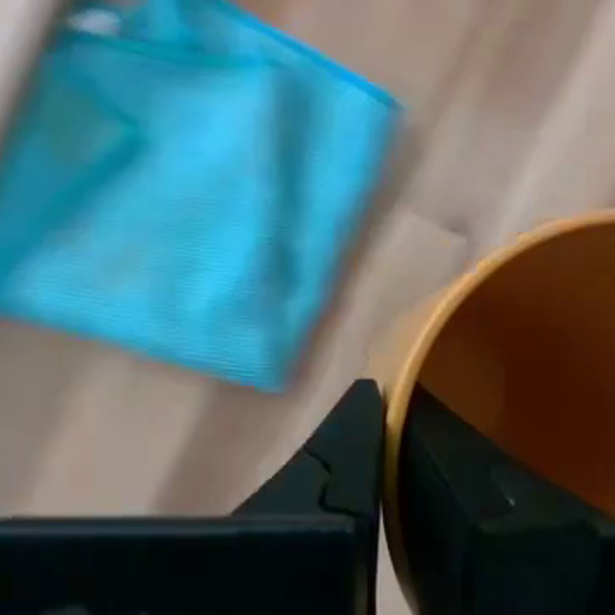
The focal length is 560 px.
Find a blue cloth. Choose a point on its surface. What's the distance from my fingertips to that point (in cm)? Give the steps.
Where the fingertips would meet: at (395, 409), depth ≈ 11.0 cm
Blue cloth: at (163, 222), depth ≈ 25.5 cm
Forward = object depth − fingertip depth = 25.5 − 11.0 = 14.5 cm
Right of the fingertips ≈ -9.3 cm
Down from the fingertips ≈ -6.0 cm
Distance = √(forward² + right² + down²) = √(14.5² + (-9.3)² + (-6.0)²) = 18.2 cm
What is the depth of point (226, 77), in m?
0.250
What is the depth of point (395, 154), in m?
0.263
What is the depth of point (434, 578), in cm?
7.4
